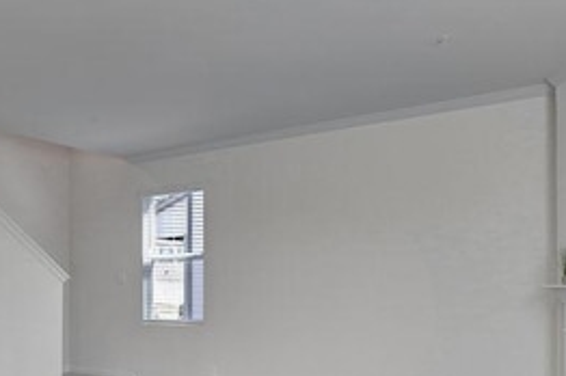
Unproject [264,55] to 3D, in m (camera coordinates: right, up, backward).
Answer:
(-0.13, 0.78, -4.17)

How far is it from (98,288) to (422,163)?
3.84 meters

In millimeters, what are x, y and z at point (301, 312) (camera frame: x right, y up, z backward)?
(151, -1099, -5796)

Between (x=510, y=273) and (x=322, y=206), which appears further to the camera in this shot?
(x=322, y=206)

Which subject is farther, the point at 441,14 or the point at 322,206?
the point at 322,206

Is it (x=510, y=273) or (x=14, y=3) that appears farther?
(x=510, y=273)

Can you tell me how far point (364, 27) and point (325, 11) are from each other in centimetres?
31

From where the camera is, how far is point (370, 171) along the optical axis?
5633 mm

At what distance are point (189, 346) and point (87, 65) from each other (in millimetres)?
3209

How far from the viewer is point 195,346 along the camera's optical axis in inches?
251

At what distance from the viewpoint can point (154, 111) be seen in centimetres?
532

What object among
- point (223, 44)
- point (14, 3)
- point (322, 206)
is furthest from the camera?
point (322, 206)

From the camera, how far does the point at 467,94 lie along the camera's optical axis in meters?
5.11

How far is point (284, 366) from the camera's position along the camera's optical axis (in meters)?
5.81

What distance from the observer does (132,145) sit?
654 centimetres

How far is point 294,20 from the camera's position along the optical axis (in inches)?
145

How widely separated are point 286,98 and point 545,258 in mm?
2146

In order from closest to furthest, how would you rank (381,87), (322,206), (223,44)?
(223,44) → (381,87) → (322,206)

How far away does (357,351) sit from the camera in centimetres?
545

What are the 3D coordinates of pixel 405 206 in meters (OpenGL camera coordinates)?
(0.94, -0.17, -5.43)

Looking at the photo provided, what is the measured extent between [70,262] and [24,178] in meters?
1.10

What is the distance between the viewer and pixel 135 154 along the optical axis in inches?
274

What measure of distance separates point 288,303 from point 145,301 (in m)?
1.77
